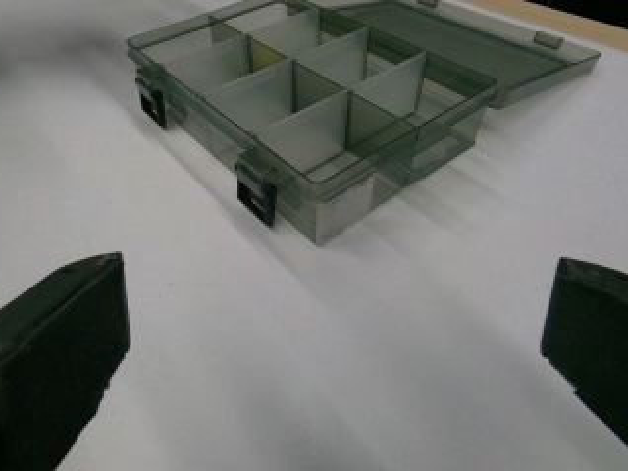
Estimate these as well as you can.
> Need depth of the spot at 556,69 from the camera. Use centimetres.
It's about 29.3 centimetres away.
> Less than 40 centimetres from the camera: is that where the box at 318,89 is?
Yes
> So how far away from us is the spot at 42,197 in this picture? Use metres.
Maybe 0.239 metres.
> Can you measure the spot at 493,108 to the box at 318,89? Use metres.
~0.107 metres
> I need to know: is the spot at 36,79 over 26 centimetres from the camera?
Yes
